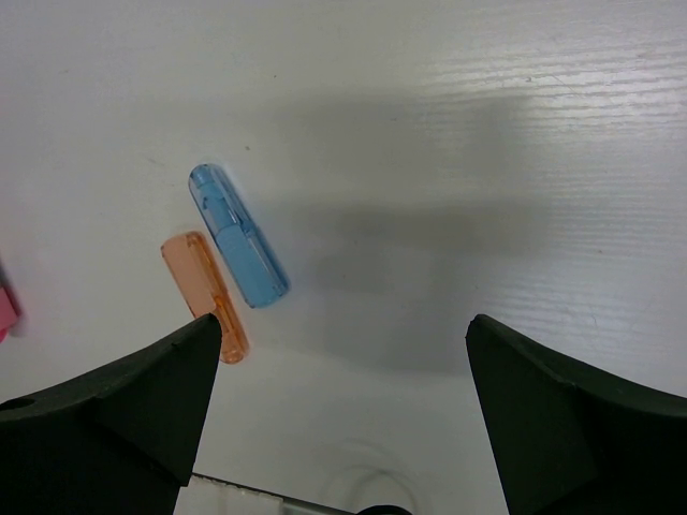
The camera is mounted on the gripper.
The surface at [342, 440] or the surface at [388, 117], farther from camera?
the surface at [342, 440]
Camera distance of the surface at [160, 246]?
approximately 261 millimeters
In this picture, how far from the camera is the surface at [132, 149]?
approximately 246 millimeters
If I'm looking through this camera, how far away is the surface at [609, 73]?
approximately 166 millimeters
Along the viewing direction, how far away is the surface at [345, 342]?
approximately 241 millimeters
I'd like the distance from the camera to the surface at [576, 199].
approximately 183 millimeters
